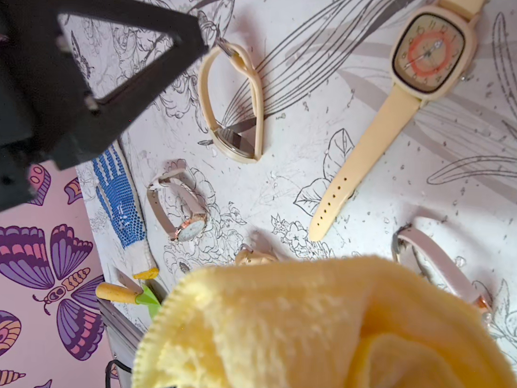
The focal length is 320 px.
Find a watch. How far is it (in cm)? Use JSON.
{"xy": [181, 232], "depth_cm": 29.9}
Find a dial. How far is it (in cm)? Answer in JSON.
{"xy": [431, 44], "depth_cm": 14.1}
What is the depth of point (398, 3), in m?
0.152
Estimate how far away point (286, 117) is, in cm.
21.6
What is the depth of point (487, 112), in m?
0.140
